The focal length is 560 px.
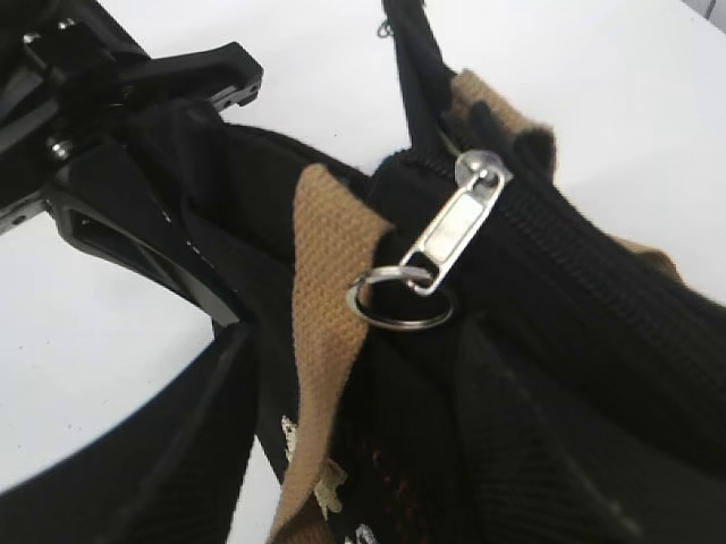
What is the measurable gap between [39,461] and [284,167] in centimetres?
25.0

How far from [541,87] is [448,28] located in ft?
0.280

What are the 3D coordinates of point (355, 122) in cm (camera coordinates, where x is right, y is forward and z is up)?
(-0.7, 37.2, 8.6)

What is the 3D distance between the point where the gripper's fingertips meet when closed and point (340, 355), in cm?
1.7

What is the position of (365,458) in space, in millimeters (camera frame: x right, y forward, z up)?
(0, 159, -59)

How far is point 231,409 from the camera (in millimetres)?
99

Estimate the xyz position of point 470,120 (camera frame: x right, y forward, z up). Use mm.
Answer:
(23, 122, 29)

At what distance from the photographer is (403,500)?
0.151 metres

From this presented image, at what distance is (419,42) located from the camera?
137 mm

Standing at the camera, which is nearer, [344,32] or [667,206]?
[667,206]

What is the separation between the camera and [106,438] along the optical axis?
0.077 meters

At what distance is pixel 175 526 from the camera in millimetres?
70

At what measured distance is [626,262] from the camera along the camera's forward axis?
0.102 m

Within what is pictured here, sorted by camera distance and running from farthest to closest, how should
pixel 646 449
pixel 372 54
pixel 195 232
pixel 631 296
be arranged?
pixel 372 54, pixel 195 232, pixel 631 296, pixel 646 449

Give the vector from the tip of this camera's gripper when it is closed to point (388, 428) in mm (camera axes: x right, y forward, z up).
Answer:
(7, 25, -21)

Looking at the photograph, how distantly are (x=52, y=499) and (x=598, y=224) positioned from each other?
300 mm

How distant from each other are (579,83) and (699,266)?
0.139 m

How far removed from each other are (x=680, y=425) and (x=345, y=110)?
1.044ft

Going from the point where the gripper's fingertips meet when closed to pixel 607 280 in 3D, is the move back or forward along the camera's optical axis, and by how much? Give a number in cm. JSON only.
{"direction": "back", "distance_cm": 2.1}

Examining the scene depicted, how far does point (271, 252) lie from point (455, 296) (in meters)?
0.062

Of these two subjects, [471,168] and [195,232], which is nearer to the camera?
[471,168]

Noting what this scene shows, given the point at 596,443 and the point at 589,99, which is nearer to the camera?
the point at 596,443

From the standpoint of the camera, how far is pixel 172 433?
0.077 metres

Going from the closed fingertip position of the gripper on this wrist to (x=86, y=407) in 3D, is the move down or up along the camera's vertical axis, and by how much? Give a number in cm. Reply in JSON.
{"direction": "down", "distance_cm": 6.0}

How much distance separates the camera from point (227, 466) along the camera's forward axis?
9.7 cm

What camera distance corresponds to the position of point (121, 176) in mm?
187

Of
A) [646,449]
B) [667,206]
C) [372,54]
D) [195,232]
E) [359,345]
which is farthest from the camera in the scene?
[372,54]
